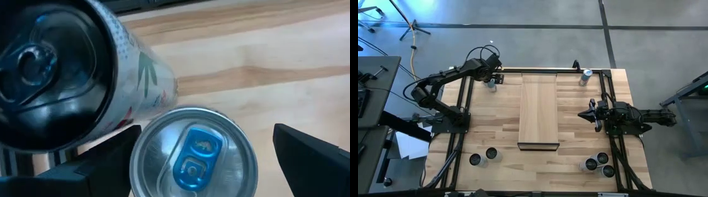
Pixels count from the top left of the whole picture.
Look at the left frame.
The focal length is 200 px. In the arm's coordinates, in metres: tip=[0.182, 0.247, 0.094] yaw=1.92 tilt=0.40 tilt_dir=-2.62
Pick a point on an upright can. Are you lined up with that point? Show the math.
Upright can: pixel (193, 166)
Spot straight below the gripper: (207, 135)
Offset right in the picture ≈ -0.006 m
Offset up in the picture ≈ -0.011 m
Picture right, in the arm's axes = (cos(yaw), sin(yaw)) = (cos(1.92), sin(1.92)) = (-0.342, 0.940)
Picture up, in the arm's axes = (-sin(yaw), cos(yaw)) = (-0.940, -0.342)
Move = offset right * picture right + offset up * picture up = -0.006 * (-0.342, 0.940) + (-0.011) * (-0.940, -0.342) = (0.012, -0.002) m
Goal = tip + move = (0.182, 0.247) + (0.012, -0.002) = (0.194, 0.245) m
Distance to move = sqrt(0.012^2 + (-0.002)^2) = 0.012 m
Lined up (within 0.02 m)? 0.012 < 0.02, so yes
